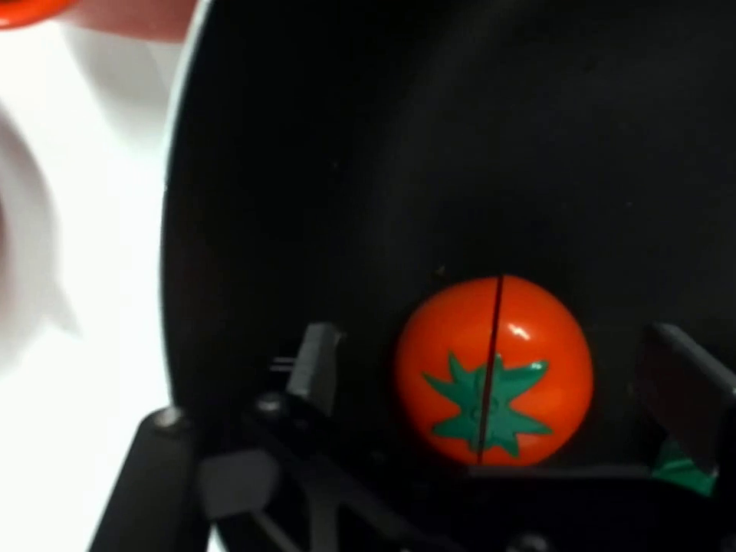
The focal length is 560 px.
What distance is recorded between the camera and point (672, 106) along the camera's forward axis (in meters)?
0.170

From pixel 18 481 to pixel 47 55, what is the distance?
0.203 m

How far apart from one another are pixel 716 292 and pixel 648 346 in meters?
0.047

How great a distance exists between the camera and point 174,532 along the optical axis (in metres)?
0.082

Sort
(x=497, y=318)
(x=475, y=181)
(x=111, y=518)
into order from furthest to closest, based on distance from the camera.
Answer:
(x=475, y=181) > (x=497, y=318) > (x=111, y=518)

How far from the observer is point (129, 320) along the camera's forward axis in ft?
0.786

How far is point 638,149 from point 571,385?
0.078 metres

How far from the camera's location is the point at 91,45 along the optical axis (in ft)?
0.691

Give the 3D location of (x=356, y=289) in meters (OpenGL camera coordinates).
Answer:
(-0.004, -0.004, -0.183)

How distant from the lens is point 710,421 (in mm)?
128

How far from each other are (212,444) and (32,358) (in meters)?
0.196

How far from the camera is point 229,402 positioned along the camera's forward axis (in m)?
0.138

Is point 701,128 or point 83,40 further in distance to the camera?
point 83,40

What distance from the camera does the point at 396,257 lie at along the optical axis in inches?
7.70

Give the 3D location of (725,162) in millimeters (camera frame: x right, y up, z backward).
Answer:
(110, 35, -171)

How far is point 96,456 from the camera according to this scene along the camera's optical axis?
26.4cm

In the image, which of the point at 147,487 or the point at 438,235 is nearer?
the point at 147,487

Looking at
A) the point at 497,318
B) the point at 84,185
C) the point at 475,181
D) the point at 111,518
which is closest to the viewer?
the point at 111,518

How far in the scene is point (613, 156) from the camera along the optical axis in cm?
17.8

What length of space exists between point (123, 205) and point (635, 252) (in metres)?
0.191

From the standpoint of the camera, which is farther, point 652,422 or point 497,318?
point 652,422

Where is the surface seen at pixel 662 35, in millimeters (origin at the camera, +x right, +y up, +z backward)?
(87, 71, -165)

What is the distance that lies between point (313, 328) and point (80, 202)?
0.137 metres
